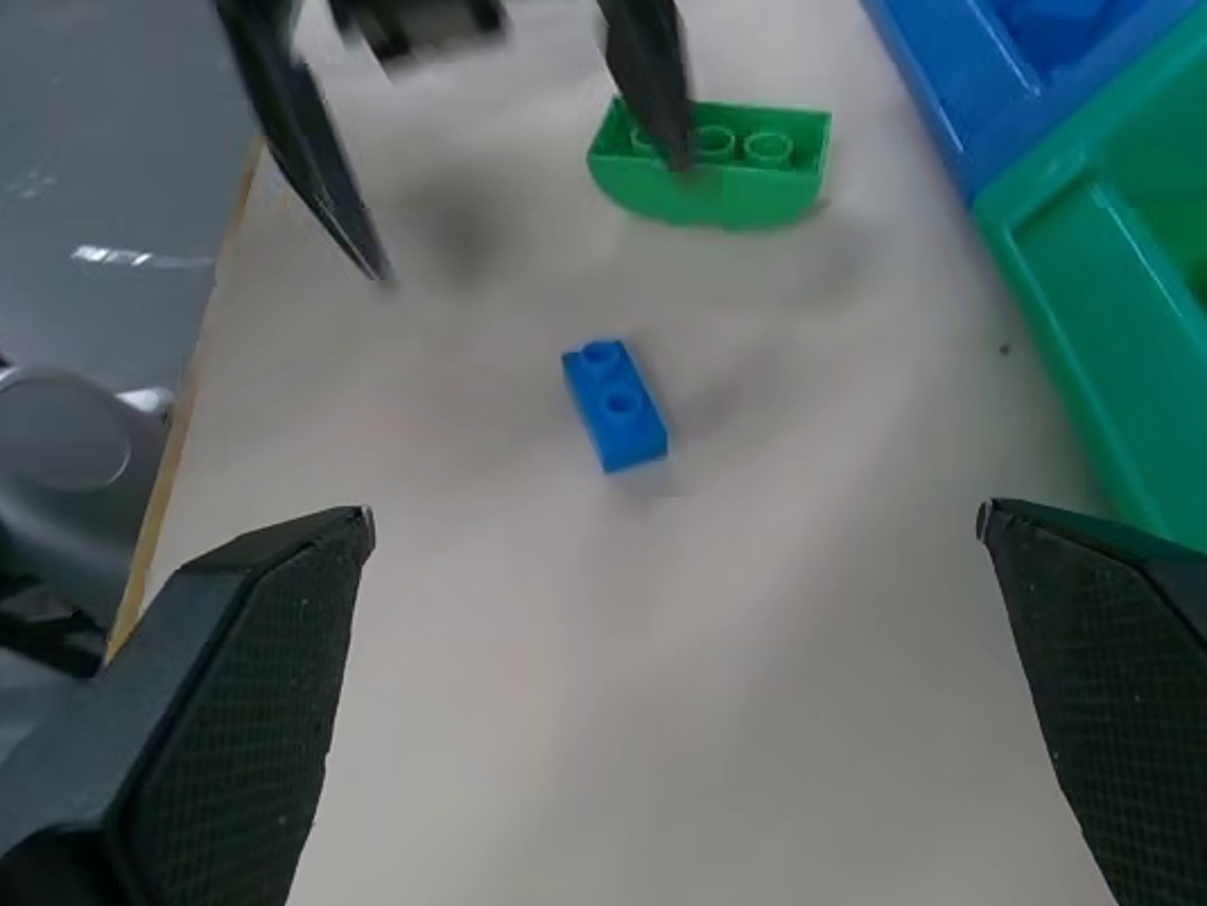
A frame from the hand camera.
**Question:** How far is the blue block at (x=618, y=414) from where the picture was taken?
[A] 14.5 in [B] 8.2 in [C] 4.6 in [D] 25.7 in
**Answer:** [B]

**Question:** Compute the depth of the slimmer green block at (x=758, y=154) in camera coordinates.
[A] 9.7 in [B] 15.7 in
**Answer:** [A]

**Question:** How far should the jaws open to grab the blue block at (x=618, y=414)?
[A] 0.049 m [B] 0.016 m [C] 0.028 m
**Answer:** [B]

